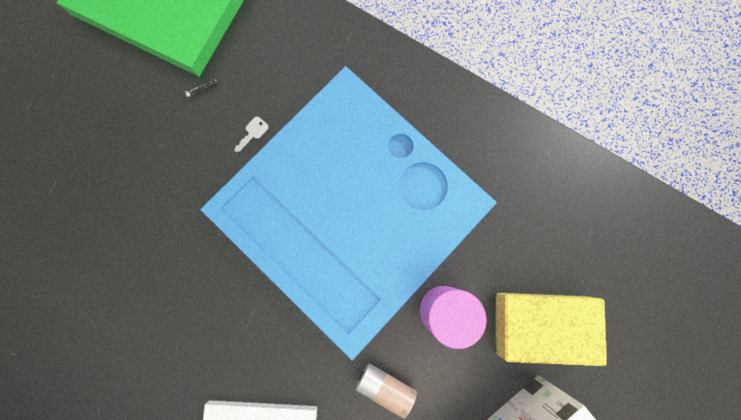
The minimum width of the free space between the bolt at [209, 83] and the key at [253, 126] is 5 cm.
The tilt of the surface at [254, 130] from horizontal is 1 degree.
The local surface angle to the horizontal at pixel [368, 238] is 0 degrees.
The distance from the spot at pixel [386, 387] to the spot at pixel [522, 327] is 13 cm.
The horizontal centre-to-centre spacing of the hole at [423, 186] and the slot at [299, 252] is 13 cm.
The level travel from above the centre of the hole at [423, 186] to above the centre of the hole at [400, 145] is 4 cm.
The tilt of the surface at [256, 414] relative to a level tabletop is 0 degrees.
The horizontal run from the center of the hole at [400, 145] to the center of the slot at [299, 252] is 14 cm.
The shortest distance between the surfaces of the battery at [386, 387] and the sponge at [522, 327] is 8 cm.
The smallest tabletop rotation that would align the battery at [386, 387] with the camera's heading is 60 degrees.
